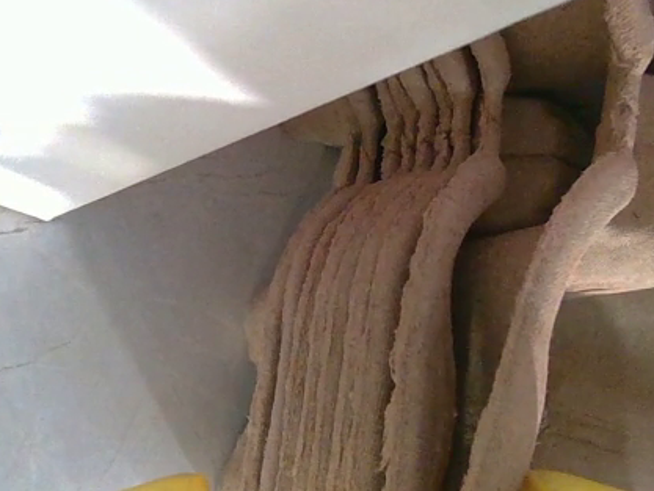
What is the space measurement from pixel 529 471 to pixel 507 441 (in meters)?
0.011

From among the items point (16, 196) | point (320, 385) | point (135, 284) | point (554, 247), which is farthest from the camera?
point (135, 284)

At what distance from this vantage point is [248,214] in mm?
170

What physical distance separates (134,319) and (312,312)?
0.055 meters

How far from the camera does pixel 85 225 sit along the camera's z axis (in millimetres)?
139

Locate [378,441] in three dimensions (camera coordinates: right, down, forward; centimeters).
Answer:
(0.8, 3.0, 9.3)

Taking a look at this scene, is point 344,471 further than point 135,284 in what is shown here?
No

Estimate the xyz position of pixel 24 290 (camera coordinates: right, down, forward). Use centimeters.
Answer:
(-6.2, 0.9, 12.8)

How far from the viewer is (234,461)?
0.152 m

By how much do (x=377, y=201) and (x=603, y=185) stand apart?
39 mm

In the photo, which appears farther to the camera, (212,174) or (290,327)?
(212,174)

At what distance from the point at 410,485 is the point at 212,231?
0.093 m

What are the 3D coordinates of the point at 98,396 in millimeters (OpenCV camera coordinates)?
(-50, 33, 135)

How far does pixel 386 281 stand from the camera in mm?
97

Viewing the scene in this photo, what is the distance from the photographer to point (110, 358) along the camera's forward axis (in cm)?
13.9

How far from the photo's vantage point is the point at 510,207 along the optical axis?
0.109m

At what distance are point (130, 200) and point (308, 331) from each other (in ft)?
0.209

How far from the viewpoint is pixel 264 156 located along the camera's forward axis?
0.176 m

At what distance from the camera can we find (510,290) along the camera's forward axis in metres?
0.092

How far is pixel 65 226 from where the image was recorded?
13.6 cm

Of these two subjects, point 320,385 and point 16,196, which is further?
point 16,196

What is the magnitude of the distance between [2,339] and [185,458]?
0.050 metres

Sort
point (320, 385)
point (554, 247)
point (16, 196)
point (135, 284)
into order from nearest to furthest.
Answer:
point (554, 247), point (320, 385), point (16, 196), point (135, 284)
